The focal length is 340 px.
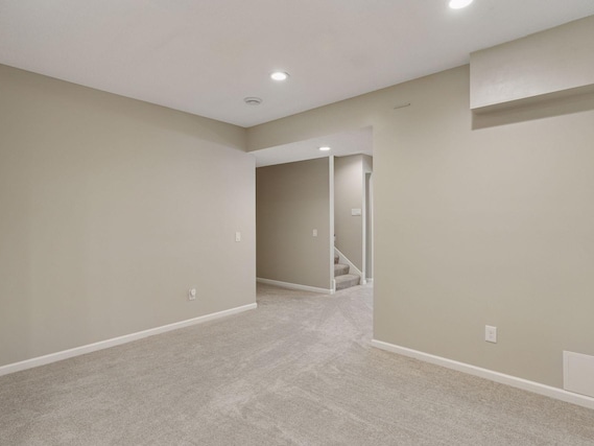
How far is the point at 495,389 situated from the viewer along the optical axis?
8.37ft

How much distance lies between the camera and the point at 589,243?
7.57 ft

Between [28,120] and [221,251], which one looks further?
[221,251]

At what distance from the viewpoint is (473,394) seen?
247cm

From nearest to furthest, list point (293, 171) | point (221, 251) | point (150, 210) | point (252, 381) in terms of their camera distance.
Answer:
point (252, 381) → point (150, 210) → point (221, 251) → point (293, 171)

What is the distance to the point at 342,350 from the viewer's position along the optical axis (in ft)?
10.8

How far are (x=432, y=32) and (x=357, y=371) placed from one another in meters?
2.63

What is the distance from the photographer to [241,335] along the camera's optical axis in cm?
371

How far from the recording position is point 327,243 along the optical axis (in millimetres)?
5850

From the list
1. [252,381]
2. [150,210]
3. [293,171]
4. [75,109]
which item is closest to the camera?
[252,381]

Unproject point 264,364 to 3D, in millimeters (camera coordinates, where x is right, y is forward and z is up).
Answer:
(-284, 2989, -1236)

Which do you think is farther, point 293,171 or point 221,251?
point 293,171

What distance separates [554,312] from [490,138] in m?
1.36

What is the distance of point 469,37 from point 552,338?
2215mm

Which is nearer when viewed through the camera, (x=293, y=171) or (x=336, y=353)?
(x=336, y=353)

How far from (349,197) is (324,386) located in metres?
4.47

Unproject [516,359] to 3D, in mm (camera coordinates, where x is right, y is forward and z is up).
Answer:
(1651, 2588, -1030)

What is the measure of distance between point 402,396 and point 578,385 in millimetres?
1170

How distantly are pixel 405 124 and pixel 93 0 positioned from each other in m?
2.54

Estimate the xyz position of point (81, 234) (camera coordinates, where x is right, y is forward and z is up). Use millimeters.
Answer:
(-2039, 3213, -109)

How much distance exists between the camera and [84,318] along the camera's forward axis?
322 cm

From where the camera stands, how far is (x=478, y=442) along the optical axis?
1.95m

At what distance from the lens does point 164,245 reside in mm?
3857
